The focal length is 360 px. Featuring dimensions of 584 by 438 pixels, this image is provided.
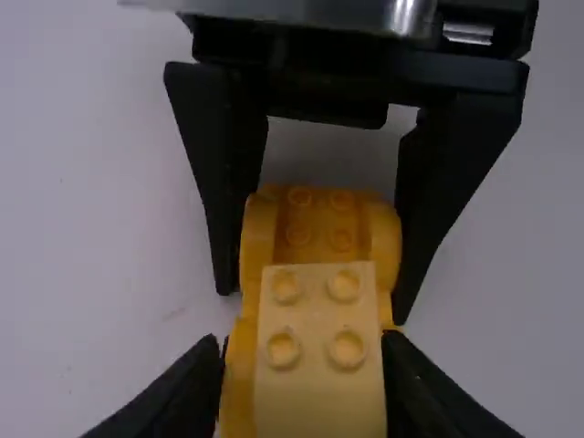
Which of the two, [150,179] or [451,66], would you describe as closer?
[451,66]

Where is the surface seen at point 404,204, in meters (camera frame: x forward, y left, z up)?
(0.122, -0.036, 0.006)

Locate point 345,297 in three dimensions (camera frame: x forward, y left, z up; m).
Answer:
(0.089, -0.011, -0.019)

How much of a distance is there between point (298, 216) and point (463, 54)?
0.219 feet

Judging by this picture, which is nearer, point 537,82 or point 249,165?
point 249,165

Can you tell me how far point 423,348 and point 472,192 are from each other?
67 millimetres

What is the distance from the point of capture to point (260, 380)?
0.079 metres

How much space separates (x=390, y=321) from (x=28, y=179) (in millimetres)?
174

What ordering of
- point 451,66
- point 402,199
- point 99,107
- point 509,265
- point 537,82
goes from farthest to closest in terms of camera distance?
point 537,82 → point 99,107 → point 509,265 → point 402,199 → point 451,66

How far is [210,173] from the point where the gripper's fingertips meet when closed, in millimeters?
59

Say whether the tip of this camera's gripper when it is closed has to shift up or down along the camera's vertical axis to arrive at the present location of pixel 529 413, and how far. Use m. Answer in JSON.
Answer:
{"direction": "down", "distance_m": 0.035}

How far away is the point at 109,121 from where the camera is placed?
7.33 inches

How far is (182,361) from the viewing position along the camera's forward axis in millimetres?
75

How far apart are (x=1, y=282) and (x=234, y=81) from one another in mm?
127

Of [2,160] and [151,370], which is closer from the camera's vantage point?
[151,370]

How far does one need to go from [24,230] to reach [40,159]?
0.131 ft

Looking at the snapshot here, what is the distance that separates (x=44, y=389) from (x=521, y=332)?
0.592 ft

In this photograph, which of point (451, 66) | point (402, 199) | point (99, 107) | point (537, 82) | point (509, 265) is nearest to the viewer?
point (451, 66)

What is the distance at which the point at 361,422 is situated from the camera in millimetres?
76

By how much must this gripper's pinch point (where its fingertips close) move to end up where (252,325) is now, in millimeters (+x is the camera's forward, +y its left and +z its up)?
(2, 13, 7)

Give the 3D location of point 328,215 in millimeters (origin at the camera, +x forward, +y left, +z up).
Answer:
(117, -9, 2)

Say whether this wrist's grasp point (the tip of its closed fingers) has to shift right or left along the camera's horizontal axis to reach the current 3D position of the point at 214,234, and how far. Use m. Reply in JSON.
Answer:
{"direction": "left", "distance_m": 0.030}

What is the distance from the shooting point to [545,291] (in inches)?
5.93

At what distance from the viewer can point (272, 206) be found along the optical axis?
116 mm

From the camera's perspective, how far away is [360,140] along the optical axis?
188 millimetres

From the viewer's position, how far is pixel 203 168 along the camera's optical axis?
110 mm

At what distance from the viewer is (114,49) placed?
215 mm
